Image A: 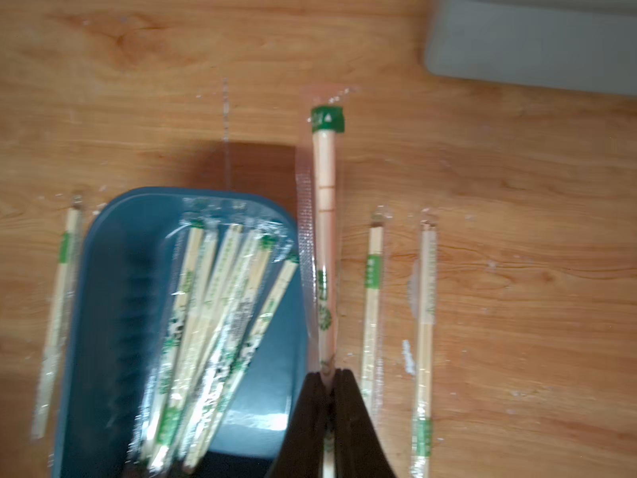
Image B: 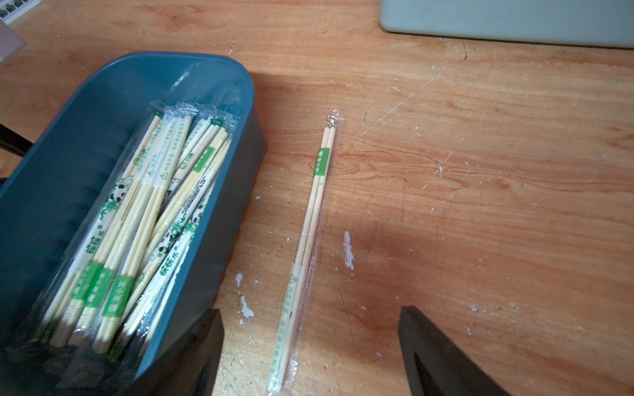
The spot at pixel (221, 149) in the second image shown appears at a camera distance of 21.8 cm.
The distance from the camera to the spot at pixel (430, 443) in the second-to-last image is 22.6 cm.
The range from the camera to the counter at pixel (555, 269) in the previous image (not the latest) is 21.9 cm.
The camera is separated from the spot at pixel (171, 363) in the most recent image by 6.6 cm.
